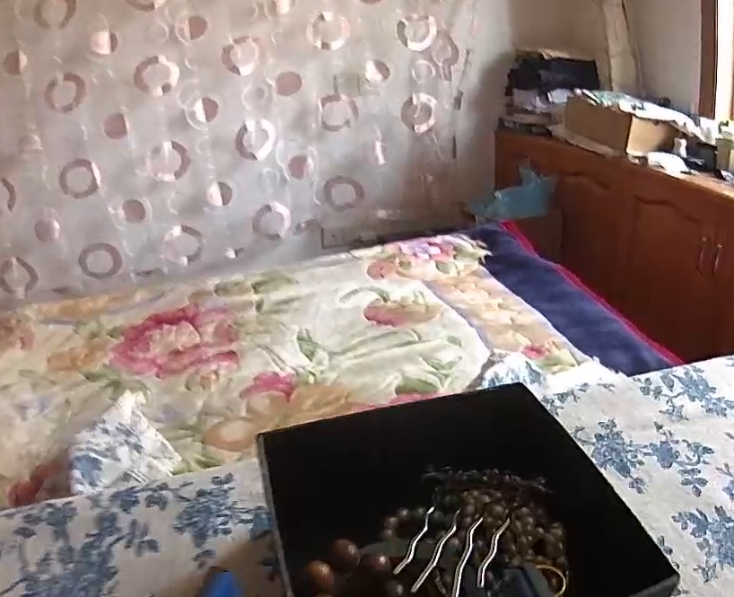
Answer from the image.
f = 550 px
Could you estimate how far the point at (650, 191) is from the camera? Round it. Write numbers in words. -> Five feet
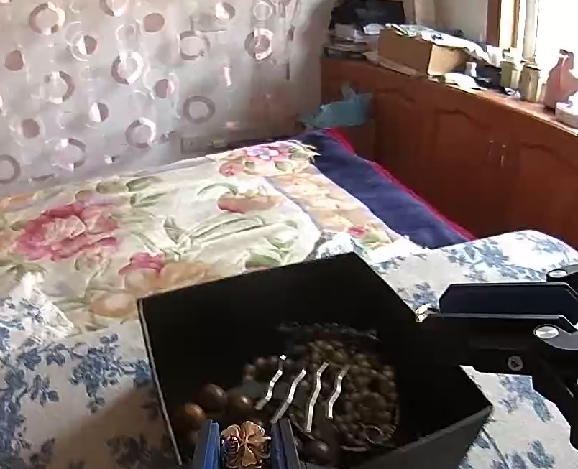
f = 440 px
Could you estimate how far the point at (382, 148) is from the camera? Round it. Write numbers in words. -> Six feet
